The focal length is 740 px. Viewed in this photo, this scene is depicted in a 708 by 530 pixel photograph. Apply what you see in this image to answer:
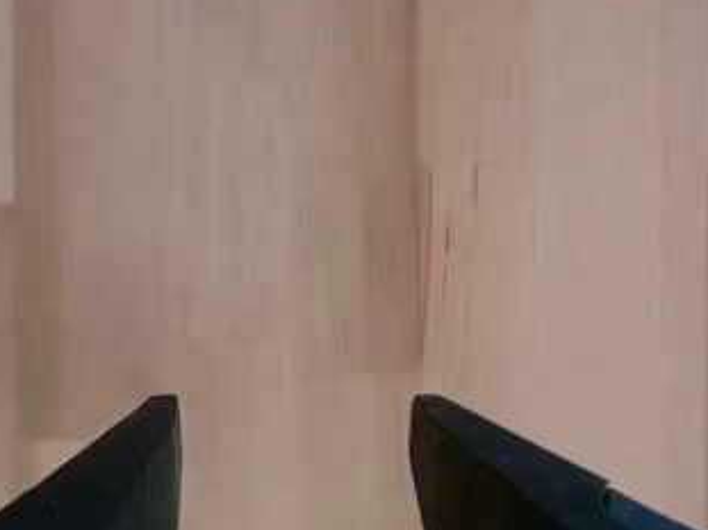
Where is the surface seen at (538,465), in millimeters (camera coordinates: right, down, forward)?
(20, 22, 85)

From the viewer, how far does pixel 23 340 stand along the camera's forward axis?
0.760 feet

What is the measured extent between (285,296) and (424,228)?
5.5 cm

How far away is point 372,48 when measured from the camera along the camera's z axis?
0.266 metres

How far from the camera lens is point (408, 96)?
0.269m

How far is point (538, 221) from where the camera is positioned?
282mm

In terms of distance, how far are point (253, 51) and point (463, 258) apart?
4.08 inches

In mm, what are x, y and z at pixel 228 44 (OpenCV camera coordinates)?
(-43, -75, 252)

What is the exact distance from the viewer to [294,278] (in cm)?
25.7

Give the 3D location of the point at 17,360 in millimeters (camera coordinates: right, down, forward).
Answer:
(-112, 32, 231)

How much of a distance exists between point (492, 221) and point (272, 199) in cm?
8.1

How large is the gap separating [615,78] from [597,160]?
0.101 feet

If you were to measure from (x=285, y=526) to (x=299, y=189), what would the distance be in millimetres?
118

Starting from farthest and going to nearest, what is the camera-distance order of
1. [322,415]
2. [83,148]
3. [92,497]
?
[322,415], [83,148], [92,497]

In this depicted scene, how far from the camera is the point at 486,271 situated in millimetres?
276

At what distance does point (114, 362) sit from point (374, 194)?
107 millimetres

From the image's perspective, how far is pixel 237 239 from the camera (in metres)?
0.252

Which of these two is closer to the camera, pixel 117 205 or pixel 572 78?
pixel 117 205

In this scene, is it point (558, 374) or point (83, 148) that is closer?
point (83, 148)

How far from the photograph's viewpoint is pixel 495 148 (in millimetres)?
278

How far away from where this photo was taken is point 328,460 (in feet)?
0.851

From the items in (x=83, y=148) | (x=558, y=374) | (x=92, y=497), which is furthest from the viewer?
(x=558, y=374)

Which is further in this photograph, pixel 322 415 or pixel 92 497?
pixel 322 415
